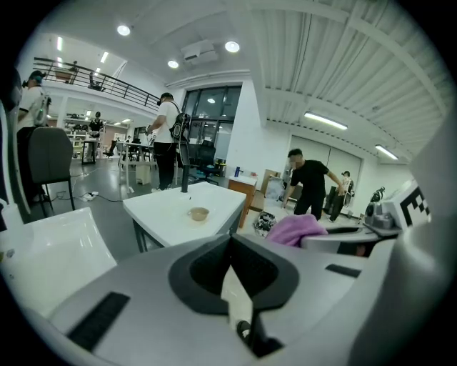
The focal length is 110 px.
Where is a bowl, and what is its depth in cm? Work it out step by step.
Location: (198, 212)
Endpoints: (190, 214), (208, 214)
Apparent size = 208 - 190 = 18 px
Actual size ≈ 7.2 cm
Depth = focal length × actual size / apparent size = 110 × 7.2 / 18 = 44.0 cm
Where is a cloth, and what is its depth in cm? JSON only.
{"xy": [295, 229], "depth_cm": 13.6}
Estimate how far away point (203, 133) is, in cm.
424.6
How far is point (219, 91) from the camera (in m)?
3.785
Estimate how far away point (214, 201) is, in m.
0.590
